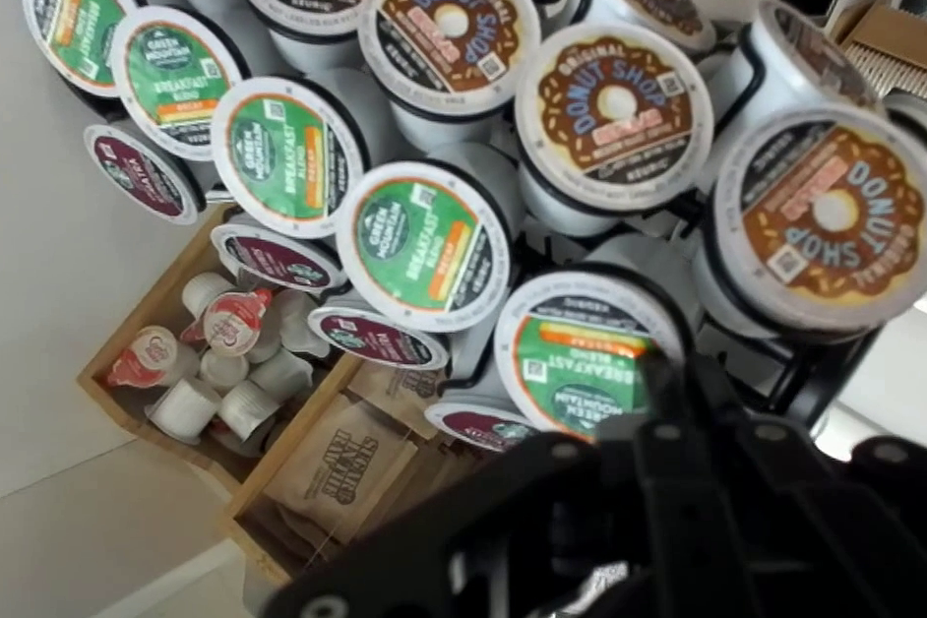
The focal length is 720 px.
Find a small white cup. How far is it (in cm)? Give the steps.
Location: (181, 413)
Edge pixels: (165, 393), (206, 423)
Span in the image = sqrt((206 - 165)**2 + (423 - 393)**2) = 51 px
True span ~ 2.7 cm
Depth = focal length * true span / span in the image = 720 * 2.7 / 51 = 38.1 cm
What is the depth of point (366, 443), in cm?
36.5
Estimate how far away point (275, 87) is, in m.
0.177
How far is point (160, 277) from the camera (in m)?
0.410
